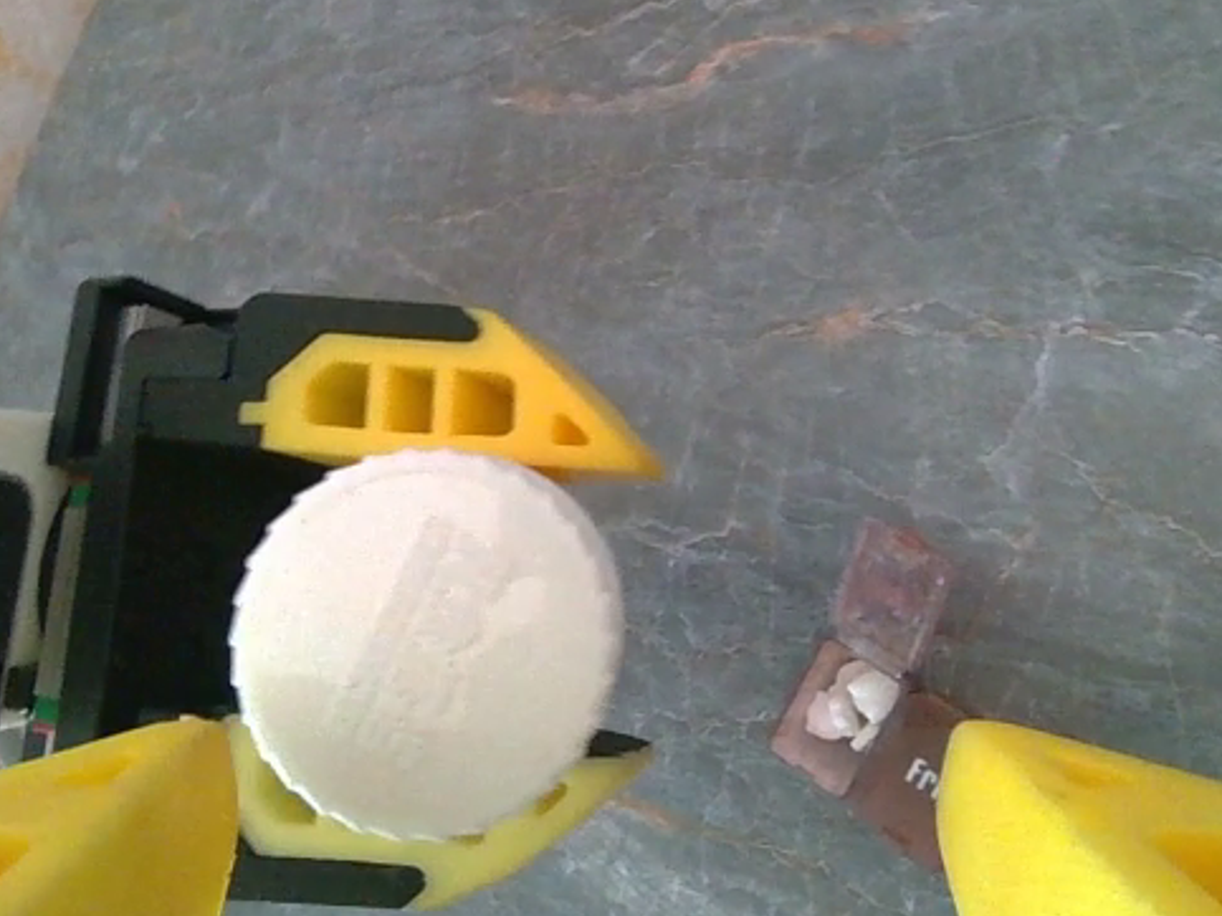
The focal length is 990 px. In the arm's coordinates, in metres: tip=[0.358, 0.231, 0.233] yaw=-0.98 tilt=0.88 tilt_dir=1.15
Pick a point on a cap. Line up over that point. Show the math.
Cap: at (428, 641)
Going straight down, the gripper lands at: (1013, 699)
Gap right in the picture ≈ -0.017 m
Gap up in the picture ≈ 0.012 m
Picture right, in the arm's axes = (cos(yaw), sin(yaw)) = (cos(-0.98), sin(-0.98)) = (0.557, -0.830)
Picture up, in the arm's axes = (-sin(yaw), cos(yaw)) = (0.830, 0.557)
Move = gap right × picture right + gap up × picture up = -0.017 × (0.557, -0.830) + 0.012 × (0.830, 0.557) = (0.000, 0.021) m
New position = tip + move = (0.358, 0.231) + (0.000, 0.021) = (0.358, 0.252) m
Distance to move = √(0.000² + 0.021²) = 0.021 m
Lined up to begin with (within 0.02 m)? 0.021 ≥ 0.02, so no
